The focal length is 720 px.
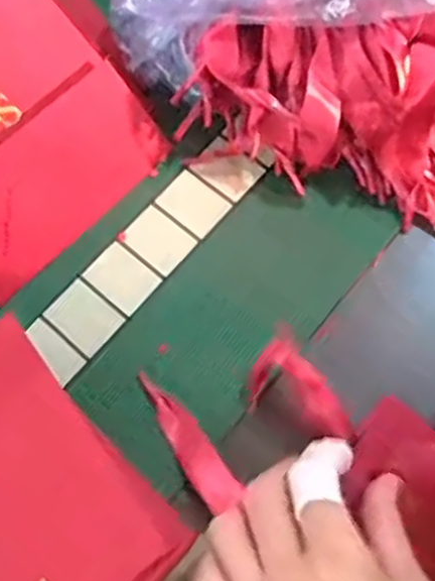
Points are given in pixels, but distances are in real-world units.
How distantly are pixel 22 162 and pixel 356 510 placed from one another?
0.254m

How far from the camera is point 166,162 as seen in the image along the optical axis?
0.436 m

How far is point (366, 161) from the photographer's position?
414 mm

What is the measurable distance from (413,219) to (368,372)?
125 mm

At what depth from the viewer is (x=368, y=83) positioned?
1.258 feet

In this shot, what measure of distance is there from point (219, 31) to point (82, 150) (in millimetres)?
106

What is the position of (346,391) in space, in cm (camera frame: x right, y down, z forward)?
(8.8, 6.7, 49.7)

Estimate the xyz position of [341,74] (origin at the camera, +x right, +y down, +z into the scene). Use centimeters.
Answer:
(6.9, -12.1, 38.7)

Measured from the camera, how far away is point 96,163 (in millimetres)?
421

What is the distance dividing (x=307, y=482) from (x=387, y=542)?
0.050 meters

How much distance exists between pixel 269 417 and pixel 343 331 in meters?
0.137

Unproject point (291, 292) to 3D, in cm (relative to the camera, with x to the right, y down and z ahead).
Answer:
(6.3, -0.1, 60.5)

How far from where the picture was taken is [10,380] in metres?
0.369

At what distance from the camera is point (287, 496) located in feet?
1.027

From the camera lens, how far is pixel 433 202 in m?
0.408

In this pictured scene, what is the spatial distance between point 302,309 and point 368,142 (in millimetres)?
228

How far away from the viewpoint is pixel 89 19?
0.422 m

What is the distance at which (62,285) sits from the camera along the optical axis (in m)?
0.418
